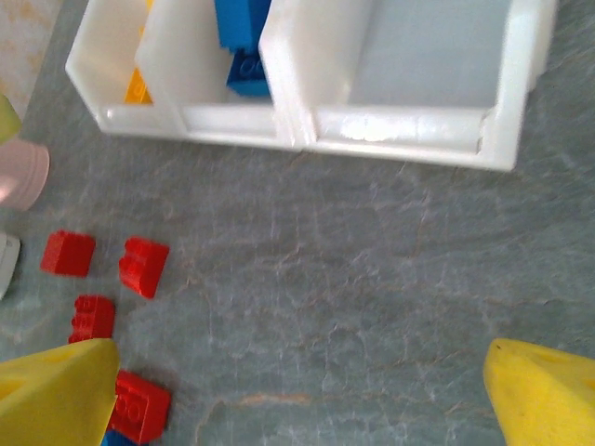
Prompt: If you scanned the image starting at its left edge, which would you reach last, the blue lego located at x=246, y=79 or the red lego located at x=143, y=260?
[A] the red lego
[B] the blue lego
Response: [B]

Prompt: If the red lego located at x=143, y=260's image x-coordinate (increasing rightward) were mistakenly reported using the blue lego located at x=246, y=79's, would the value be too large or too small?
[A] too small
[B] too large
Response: [B]

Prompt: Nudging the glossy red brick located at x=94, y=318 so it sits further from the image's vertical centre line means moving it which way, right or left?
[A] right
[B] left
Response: [B]

